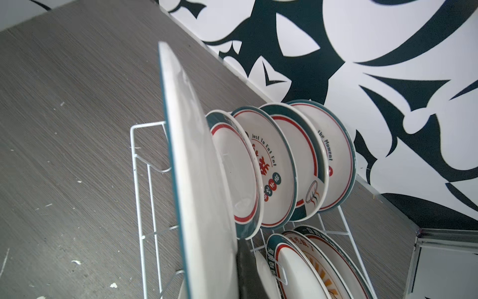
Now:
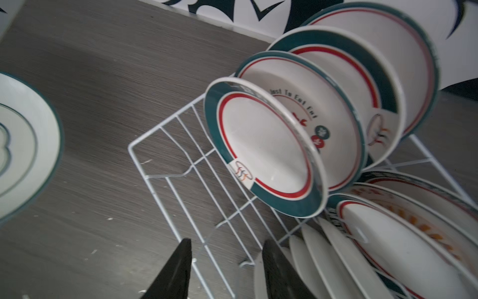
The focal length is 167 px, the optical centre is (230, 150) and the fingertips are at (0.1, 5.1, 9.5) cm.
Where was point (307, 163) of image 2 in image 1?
[258, 195]
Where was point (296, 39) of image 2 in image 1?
[279, 109]
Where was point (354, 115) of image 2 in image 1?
[294, 174]
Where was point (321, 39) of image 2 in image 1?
[293, 116]
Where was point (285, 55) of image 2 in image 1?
[266, 116]
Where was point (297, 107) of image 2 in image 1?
[266, 154]
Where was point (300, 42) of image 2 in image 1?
[280, 112]
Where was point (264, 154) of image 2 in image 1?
[232, 179]
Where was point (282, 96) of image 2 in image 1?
[258, 141]
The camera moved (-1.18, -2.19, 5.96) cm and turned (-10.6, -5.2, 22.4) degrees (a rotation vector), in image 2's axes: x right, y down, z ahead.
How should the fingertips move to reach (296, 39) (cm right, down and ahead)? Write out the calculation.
In image 1: (279, 109)
Lens distortion: small, but non-square pixels can throw off triangulation
Depth ≈ 20.5 cm
Right of the camera ≈ 8.1 cm
Down from the camera ≈ -12.8 cm
From the fingertips = (right, down, depth) - fingertips = (8.1, -12.8, 20.5) - (0.1, 5.1, 9.5) = (8.0, -17.9, 11.0) cm
Would closing now pinch that exact spot? no
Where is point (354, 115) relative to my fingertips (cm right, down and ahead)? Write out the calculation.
In image 1: (294, 174)
Lens distortion: small
Without the rotation = (294, 174) rotated by (10.6, 5.2, -22.4) degrees = (311, 114)
Shift in x = 311 - 354 = -43 px
Pixels from centre = 311 - 230 = 81 px
Depth = (focal length * move right - pixels from centre * move ahead) / shift = (167 * (-1.18) - 81 * 5.96) / (-43) = (-197.06 - 482.76) / (-43) = -679.82 / (-43) = 15.8 cm
Right of the camera ≈ 11.8 cm
Down from the camera ≈ -3.1 cm
From the fingertips = (right, down, depth) - fingertips = (11.8, -3.1, 15.8) - (0.1, 5.1, 9.5) = (11.7, -8.2, 6.3) cm
Would closing now pinch that exact spot? no
